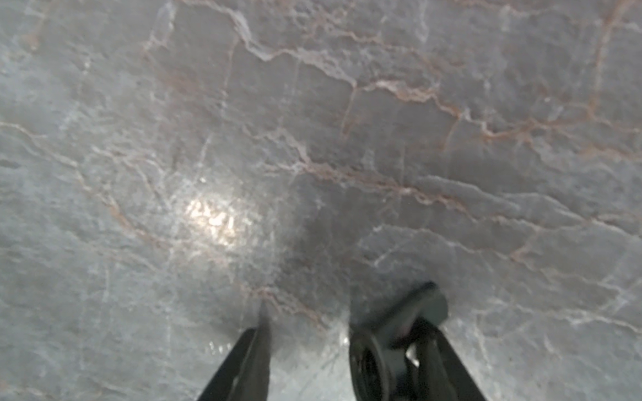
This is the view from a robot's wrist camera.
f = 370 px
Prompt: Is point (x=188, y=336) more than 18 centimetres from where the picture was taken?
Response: no

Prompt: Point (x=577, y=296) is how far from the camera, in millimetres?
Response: I'd estimate 94 millimetres.

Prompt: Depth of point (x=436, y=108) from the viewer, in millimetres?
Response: Maybe 81 millimetres.

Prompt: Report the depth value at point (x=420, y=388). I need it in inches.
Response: Around 3.9 inches.

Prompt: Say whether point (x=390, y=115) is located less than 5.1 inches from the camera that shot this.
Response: yes

